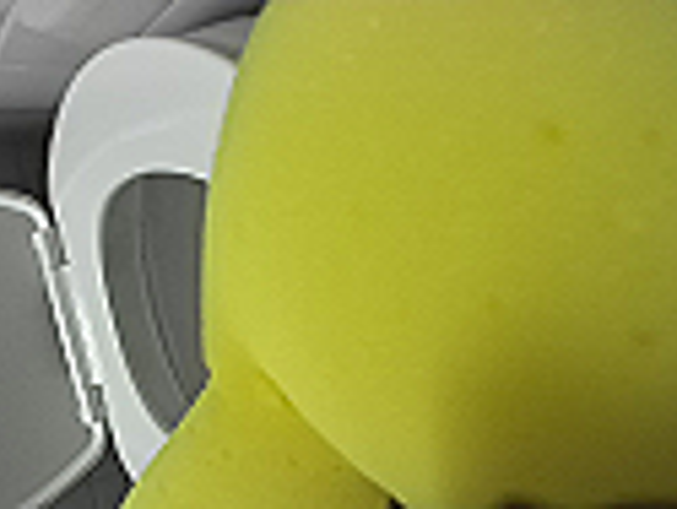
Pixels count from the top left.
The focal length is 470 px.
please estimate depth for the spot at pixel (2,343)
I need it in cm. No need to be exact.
The spot at pixel (2,343) is at a depth of 47 cm.
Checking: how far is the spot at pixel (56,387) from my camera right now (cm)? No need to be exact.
The picture puts the spot at pixel (56,387) at a depth of 48 cm.
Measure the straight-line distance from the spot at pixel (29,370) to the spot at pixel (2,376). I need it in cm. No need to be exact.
The direct distance between the spot at pixel (29,370) and the spot at pixel (2,376) works out to 2 cm.
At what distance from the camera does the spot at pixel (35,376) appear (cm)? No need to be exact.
The spot at pixel (35,376) sits 47 cm from the camera.
